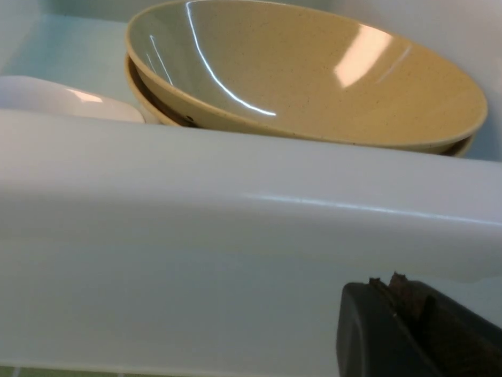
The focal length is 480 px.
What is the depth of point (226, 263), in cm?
15.5
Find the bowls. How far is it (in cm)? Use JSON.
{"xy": [312, 77], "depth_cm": 40.5}
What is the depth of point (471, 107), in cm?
27.9
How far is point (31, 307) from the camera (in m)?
0.190
